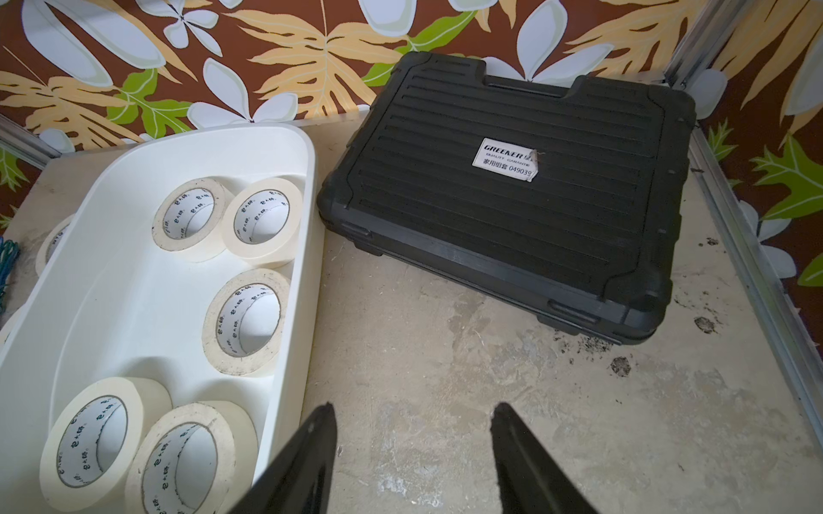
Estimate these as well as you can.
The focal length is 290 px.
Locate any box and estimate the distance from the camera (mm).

[307, 231], 306 millimetres

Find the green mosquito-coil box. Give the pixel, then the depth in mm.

not found

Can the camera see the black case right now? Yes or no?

yes

